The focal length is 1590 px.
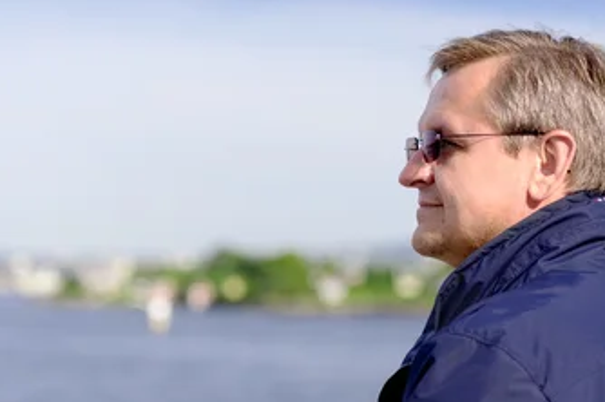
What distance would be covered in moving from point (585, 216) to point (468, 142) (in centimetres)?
20

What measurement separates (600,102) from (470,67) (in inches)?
7.1

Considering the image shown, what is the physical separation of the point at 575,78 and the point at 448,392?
0.58 meters

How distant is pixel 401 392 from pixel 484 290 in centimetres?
22

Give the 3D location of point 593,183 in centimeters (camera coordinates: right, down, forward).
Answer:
(39, -2, 214)

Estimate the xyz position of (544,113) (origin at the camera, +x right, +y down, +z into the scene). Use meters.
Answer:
(0.32, -0.12, 2.11)

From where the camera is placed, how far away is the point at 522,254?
6.58 feet

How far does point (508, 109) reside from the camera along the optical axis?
6.93 ft

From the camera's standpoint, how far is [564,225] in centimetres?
203

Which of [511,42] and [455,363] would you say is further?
[511,42]

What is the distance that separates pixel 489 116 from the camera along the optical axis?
2130mm

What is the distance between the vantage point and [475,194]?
2147 millimetres

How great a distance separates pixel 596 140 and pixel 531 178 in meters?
0.10

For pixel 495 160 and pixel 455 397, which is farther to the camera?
pixel 495 160

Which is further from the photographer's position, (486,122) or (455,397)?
(486,122)

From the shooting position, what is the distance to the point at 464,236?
2.15m

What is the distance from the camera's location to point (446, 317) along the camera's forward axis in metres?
2.04

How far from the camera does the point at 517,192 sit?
213 centimetres

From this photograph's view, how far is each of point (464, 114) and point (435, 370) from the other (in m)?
0.51

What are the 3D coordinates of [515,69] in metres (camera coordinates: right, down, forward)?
(0.28, -0.17, 2.14)

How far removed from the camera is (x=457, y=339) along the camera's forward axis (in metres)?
1.77
